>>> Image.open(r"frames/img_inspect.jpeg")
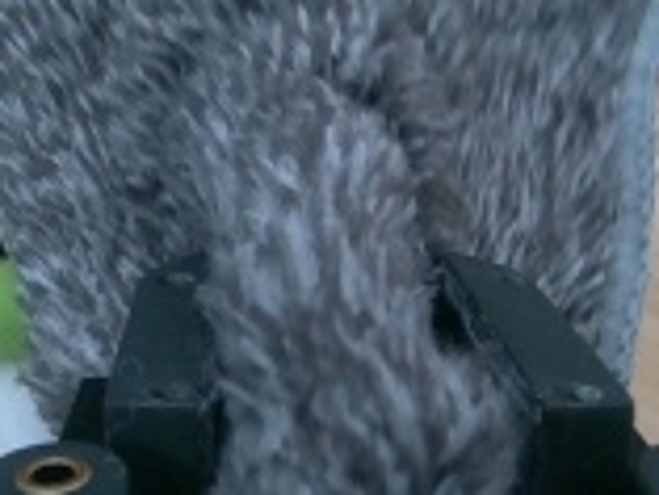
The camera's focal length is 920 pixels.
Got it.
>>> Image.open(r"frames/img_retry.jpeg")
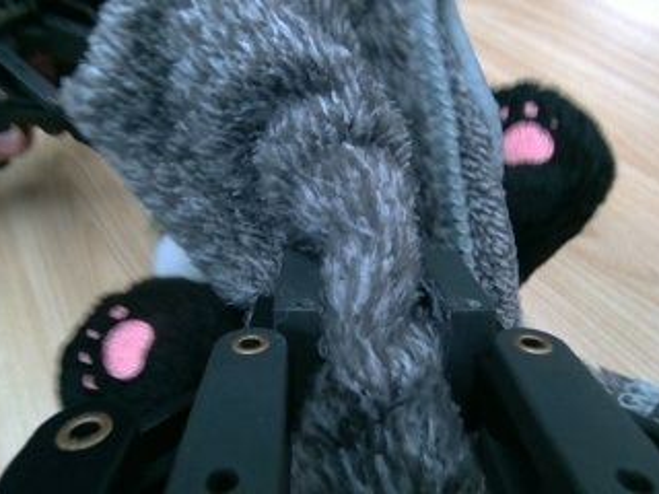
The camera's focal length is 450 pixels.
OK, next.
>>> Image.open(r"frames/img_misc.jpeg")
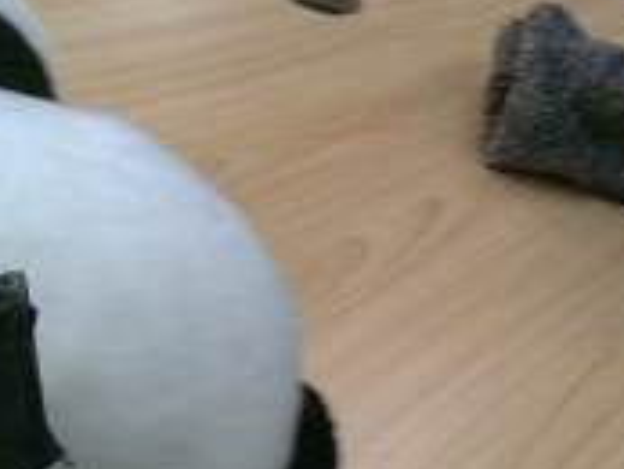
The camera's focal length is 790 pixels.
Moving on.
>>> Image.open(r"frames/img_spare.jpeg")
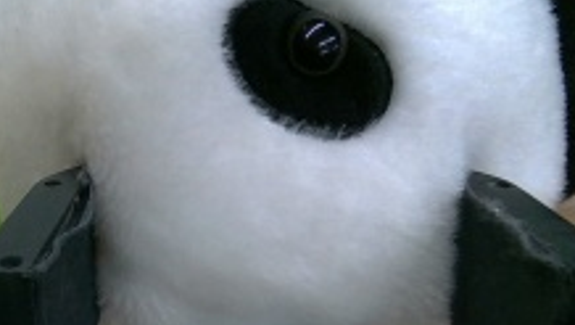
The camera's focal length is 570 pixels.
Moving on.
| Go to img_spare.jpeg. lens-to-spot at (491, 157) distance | 3.6 inches |
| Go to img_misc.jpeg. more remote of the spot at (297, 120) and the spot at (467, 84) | the spot at (467, 84) |
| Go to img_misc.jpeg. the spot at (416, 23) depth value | 18.1 inches |
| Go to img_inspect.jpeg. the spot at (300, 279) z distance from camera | 3.2 inches |
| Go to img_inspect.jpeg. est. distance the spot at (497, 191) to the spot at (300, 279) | 2.0 inches |
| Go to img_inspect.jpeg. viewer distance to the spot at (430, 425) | 2.9 inches |
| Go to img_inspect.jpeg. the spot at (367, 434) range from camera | 2.9 inches |
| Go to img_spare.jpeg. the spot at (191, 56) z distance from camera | 3.5 inches |
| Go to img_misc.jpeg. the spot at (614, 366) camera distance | 11.2 inches |
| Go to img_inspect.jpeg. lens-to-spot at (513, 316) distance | 3.5 inches |
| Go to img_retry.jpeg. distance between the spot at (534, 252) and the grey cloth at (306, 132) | 3.0 inches |
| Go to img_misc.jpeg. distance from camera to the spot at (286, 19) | 16.8 inches |
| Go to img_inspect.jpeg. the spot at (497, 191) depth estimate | 4.9 inches |
